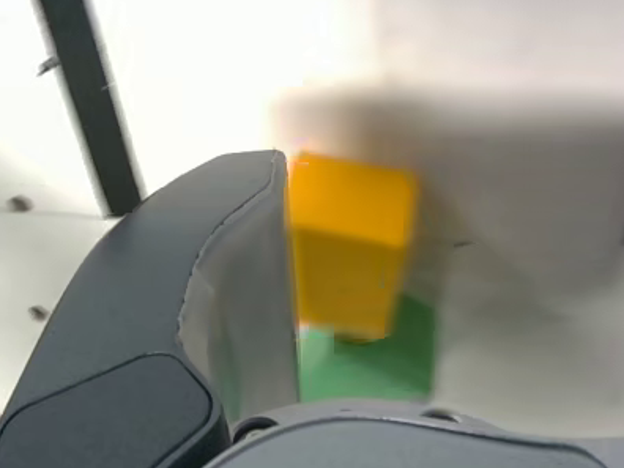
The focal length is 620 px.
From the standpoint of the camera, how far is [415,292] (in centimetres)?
23.5

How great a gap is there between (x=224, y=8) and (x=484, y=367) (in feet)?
0.56

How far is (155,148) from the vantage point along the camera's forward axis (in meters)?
0.22

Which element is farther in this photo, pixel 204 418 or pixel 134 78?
pixel 134 78

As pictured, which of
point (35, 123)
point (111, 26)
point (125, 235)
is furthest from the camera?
point (35, 123)

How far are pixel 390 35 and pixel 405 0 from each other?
0.035ft

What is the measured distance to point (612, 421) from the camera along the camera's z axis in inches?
10.14

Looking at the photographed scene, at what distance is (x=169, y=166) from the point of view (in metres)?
0.22

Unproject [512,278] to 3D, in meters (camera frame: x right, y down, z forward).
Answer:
(0.071, 0.016, 0.223)

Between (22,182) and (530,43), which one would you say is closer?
(530,43)

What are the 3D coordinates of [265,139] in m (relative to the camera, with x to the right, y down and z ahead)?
(-0.016, -0.032, 0.206)

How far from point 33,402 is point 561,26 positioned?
15.8cm

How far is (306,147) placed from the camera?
0.20m

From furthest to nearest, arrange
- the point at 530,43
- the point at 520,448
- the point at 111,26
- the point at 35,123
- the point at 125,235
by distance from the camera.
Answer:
the point at 35,123
the point at 111,26
the point at 530,43
the point at 125,235
the point at 520,448

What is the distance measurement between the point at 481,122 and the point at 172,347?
0.14 m

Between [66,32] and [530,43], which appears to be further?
[66,32]

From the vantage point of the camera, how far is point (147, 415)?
0.07m

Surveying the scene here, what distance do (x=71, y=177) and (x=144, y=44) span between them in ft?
0.23

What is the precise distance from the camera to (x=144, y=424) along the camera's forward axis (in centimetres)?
6.7

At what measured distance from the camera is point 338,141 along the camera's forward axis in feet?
0.66

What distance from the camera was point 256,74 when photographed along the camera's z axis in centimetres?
19.2

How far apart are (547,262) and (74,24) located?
0.18 meters

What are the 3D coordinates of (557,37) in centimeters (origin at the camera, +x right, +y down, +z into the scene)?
(6.7, -5.4, 16.9)
